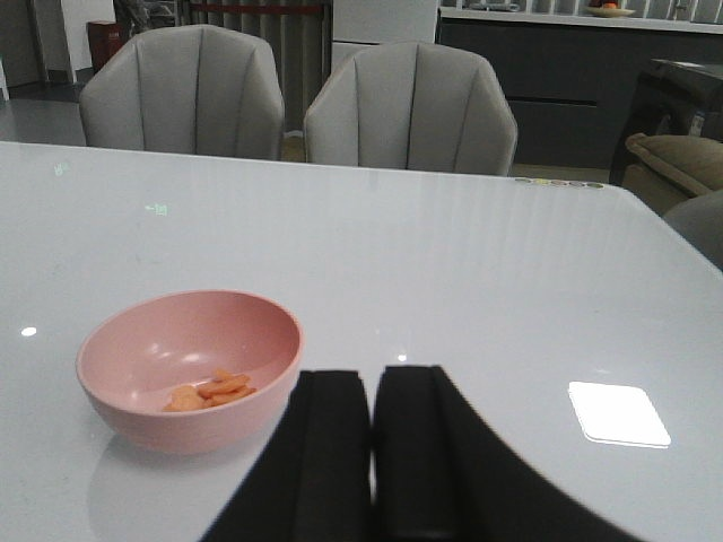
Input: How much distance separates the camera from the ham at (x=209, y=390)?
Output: about 35.9 cm
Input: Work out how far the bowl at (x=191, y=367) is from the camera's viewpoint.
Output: about 38.1 cm
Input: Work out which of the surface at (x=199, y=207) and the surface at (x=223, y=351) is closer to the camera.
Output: the surface at (x=223, y=351)
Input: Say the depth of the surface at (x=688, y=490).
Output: about 33.7 cm
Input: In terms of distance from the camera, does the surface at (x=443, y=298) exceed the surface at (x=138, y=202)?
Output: no
